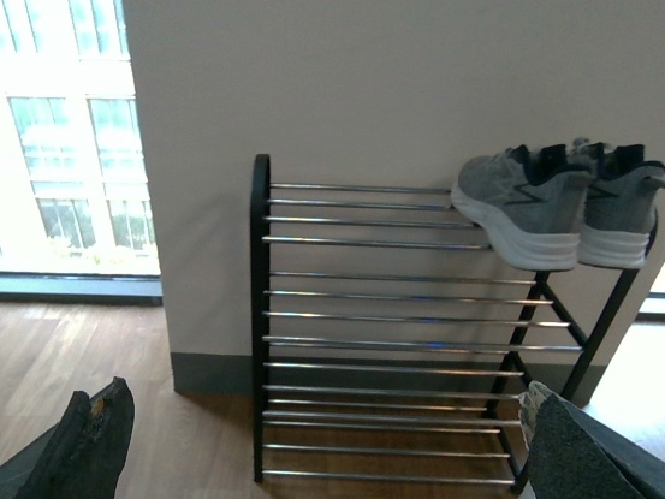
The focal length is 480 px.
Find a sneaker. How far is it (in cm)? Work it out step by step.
Pixel: (522, 195)
Opposite edges: (507, 262), (527, 150)
Size in pixels = √((527 - 507)² + (262 - 150)²) = 114 px
Real size ≈ 12.3 cm
Distance = focal length · real size / size in pixels = 480 · 12.3 / 114 = 51.8 cm
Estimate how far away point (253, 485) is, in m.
0.77
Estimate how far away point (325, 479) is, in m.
0.78
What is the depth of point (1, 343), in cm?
106.4
